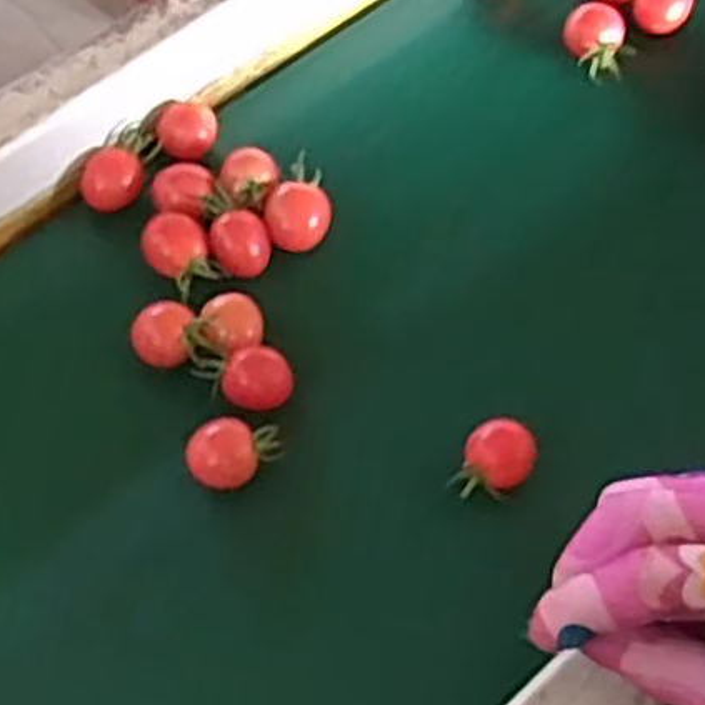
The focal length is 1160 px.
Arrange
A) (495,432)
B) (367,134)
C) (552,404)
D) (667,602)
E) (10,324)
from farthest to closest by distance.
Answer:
1. (552,404)
2. (367,134)
3. (10,324)
4. (495,432)
5. (667,602)

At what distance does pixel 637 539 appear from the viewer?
0.354m

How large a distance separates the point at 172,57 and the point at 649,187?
0.246 metres

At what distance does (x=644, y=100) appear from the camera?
0.590m

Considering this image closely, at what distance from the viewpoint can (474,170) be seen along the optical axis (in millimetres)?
574

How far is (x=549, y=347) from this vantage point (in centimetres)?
64.0

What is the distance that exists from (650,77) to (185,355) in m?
0.283

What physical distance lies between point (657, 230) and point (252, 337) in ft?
0.797

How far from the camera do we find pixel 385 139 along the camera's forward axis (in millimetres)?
581

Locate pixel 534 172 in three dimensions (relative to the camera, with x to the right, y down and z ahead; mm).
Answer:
(88, -88, 578)

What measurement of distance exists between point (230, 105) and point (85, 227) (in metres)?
0.099

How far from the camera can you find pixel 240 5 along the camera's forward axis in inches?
22.03

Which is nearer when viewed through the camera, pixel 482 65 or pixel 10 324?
pixel 10 324

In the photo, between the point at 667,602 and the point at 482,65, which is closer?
the point at 667,602

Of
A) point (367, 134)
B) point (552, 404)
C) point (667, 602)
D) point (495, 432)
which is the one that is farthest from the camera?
point (552, 404)

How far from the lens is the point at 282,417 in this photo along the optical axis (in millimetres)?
502

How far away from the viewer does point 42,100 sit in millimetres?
512

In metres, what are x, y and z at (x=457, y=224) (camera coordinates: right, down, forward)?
(0.052, -0.064, 0.583)

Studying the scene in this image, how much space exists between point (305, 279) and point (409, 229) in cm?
6.7

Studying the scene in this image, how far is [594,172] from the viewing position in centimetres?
58.8

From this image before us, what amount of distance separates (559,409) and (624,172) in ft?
0.462

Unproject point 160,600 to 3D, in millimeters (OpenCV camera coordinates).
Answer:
(-83, 108, 500)
